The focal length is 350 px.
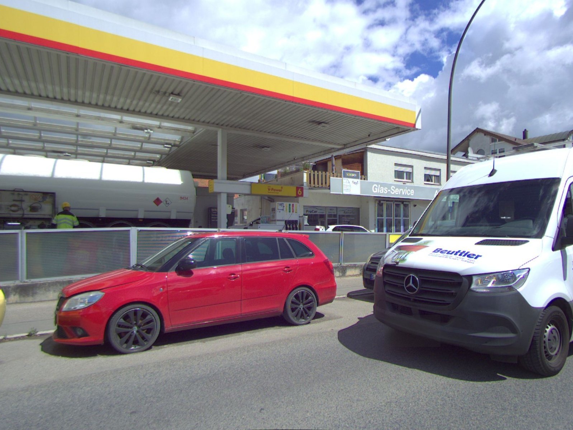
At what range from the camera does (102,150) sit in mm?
19738

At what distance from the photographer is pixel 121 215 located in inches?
517

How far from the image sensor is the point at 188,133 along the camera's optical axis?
15442 millimetres

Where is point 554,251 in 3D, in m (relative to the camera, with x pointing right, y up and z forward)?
(2.90, -0.38, 3.79)

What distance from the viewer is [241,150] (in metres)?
18.7

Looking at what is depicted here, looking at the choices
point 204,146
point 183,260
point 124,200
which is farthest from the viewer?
point 204,146

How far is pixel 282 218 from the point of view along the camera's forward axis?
14832mm

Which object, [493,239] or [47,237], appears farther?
[47,237]

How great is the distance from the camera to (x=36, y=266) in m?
7.10

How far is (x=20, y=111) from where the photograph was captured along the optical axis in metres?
12.4

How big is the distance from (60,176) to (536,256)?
44.1 feet

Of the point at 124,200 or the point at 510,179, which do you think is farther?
the point at 124,200

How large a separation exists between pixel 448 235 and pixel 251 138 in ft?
41.1

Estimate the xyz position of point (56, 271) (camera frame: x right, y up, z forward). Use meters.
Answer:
(-4.75, -1.11, 7.29)

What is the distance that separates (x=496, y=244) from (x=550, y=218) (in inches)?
64.8

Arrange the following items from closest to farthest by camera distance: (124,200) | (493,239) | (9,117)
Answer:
1. (493,239)
2. (124,200)
3. (9,117)

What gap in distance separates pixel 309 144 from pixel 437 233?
507 inches

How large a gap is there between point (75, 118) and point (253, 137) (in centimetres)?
695

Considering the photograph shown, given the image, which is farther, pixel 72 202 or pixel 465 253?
pixel 72 202

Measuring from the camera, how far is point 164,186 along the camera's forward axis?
13831mm

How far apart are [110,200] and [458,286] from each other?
40.3 feet

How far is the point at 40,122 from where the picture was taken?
14.5 m

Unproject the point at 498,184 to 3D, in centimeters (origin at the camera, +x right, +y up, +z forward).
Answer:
(309, 43, 512)
